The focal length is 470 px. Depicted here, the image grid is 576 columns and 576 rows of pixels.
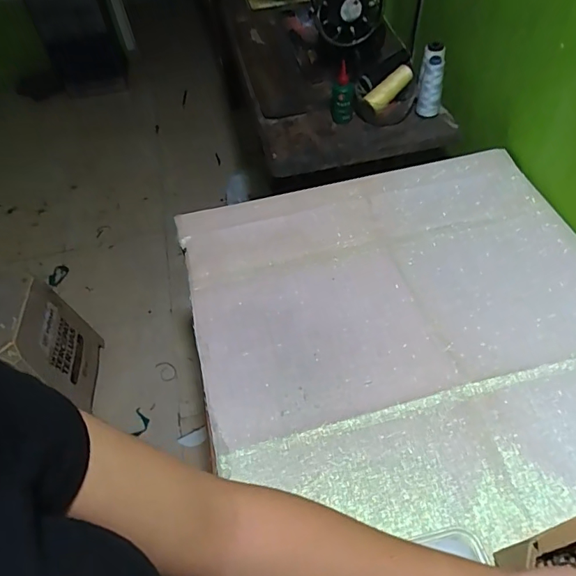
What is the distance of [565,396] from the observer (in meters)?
0.585

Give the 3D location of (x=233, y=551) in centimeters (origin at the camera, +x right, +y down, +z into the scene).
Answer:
(-3.4, 16.8, 30.0)

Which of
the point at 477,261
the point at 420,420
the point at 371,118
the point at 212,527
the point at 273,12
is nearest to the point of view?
the point at 212,527

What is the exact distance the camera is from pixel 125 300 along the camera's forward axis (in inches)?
70.90

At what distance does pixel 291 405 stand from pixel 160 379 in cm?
100.8

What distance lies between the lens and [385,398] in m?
0.598

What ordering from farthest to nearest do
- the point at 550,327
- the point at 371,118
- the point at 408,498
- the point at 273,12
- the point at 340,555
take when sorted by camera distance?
the point at 273,12, the point at 371,118, the point at 550,327, the point at 408,498, the point at 340,555

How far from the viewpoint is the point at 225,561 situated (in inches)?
11.67

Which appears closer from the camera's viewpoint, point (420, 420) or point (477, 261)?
point (420, 420)

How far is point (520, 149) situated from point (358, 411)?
1.982 feet

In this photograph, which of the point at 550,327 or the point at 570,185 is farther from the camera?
the point at 570,185

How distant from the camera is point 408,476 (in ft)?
1.768

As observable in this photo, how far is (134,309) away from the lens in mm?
1740

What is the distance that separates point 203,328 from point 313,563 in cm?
40.5

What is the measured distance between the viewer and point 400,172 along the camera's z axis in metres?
0.863

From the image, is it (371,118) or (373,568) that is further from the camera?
(371,118)

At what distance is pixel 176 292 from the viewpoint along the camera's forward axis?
173.9 centimetres

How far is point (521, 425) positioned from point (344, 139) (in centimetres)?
63.8

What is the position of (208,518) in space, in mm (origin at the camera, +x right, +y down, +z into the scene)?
(-49, 142, 289)

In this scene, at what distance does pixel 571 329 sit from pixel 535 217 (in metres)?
0.213

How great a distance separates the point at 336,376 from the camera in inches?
24.39

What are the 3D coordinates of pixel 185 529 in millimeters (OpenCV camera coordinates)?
(-60, 141, 275)

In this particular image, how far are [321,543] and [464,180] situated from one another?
68.9 cm
